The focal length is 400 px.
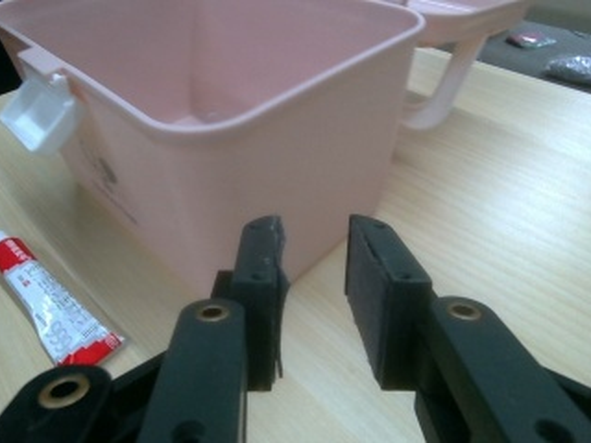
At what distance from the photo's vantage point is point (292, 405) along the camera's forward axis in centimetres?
19.3

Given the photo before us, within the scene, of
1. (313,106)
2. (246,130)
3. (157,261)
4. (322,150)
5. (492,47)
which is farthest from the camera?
(492,47)

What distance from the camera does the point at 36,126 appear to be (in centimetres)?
17.4

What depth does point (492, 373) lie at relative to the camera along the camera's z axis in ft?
0.19

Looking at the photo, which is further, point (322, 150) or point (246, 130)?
point (322, 150)

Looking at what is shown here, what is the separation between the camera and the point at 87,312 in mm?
213

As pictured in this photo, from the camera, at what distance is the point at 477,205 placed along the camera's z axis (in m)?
0.29

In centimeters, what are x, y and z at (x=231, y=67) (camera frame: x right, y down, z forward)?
(-5.4, -13.0, 33.6)

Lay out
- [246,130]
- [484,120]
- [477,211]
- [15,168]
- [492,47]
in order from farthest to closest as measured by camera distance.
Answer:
[492,47] > [484,120] > [15,168] > [477,211] > [246,130]

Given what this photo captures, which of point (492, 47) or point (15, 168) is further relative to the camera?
point (492, 47)

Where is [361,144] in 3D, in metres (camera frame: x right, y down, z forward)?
(0.035, -0.041, 0.215)

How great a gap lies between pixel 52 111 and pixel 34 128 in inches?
0.46

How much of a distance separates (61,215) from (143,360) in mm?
142

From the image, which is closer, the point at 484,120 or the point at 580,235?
the point at 580,235

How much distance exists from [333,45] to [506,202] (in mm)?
162

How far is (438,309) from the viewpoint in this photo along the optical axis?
72 mm

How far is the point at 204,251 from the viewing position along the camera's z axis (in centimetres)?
18.4

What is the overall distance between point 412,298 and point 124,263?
0.22m

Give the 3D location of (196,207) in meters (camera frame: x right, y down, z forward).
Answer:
(-0.040, -0.006, 0.161)

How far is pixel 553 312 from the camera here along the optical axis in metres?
0.23

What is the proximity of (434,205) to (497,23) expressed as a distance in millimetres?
125

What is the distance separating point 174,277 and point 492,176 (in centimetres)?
24.2

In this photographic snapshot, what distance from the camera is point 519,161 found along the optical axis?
32.1 centimetres
